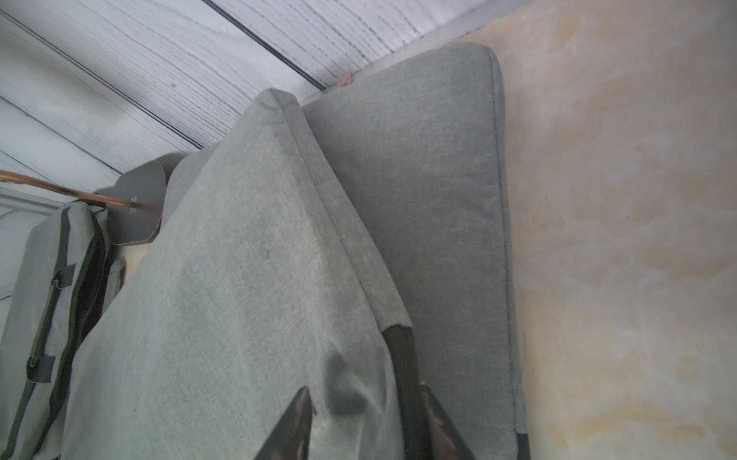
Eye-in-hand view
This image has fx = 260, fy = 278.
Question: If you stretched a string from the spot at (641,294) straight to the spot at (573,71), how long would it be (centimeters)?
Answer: It comes to 12.8 cm.

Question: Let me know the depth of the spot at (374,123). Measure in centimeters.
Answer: Somewhere near 18.8 cm.

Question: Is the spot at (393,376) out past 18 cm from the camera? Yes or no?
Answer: No.

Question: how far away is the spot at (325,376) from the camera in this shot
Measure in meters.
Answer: It's 0.110 m away.

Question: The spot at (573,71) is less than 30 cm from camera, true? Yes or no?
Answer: Yes.

